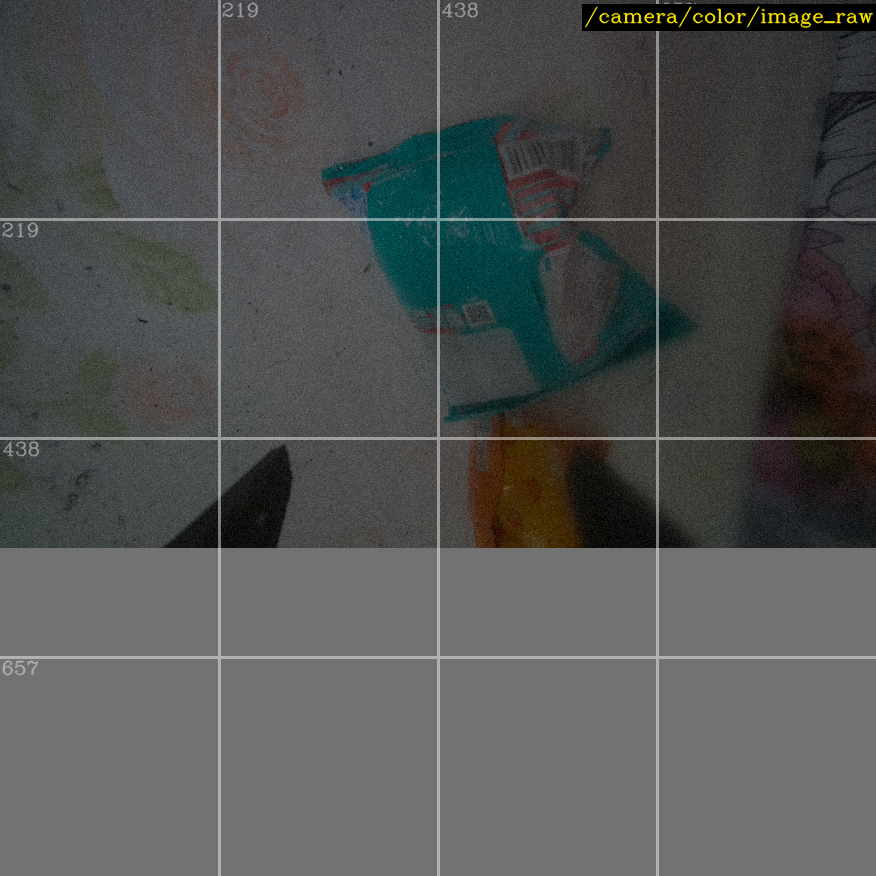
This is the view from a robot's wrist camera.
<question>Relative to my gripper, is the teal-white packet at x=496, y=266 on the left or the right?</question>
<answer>right</answer>
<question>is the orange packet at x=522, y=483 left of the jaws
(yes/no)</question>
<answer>no</answer>
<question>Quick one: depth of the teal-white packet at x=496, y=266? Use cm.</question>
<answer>about 11.9 cm</answer>
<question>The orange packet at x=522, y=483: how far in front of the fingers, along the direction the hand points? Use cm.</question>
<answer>about 4.3 cm</answer>
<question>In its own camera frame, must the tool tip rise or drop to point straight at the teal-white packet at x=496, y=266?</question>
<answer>up</answer>
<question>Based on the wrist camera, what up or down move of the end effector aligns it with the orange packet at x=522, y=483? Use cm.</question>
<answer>7.5 cm down</answer>
